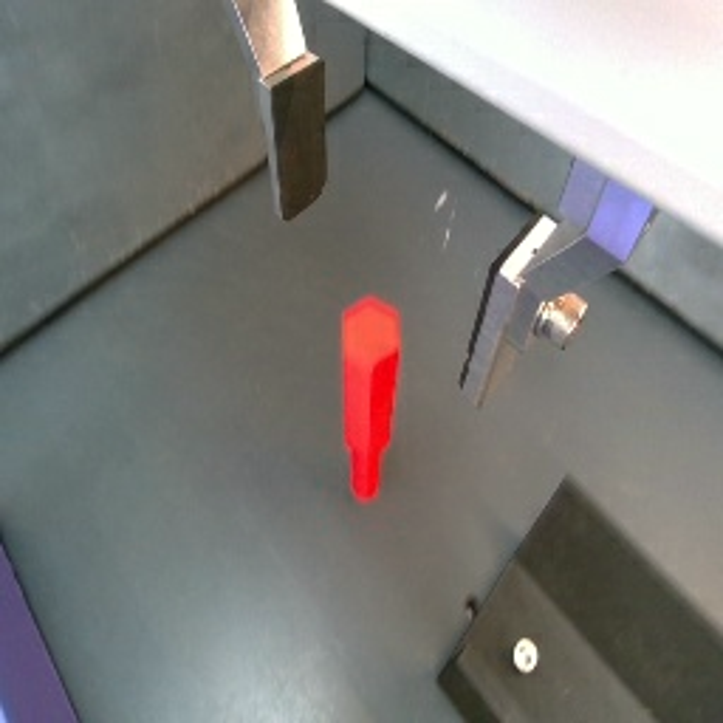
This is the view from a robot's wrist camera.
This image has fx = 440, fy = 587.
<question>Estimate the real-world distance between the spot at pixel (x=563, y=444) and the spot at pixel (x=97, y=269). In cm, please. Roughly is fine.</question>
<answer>30</answer>
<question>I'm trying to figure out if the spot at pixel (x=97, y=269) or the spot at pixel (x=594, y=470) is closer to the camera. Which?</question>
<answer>spot at pixel (x=594, y=470)</answer>
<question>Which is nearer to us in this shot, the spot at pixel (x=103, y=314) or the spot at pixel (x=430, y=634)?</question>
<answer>spot at pixel (x=430, y=634)</answer>
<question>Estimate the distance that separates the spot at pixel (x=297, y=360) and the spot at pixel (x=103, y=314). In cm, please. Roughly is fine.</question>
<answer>13</answer>
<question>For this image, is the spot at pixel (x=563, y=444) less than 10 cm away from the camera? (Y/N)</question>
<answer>N.</answer>
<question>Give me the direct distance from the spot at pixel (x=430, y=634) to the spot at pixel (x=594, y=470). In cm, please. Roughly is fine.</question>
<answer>12</answer>
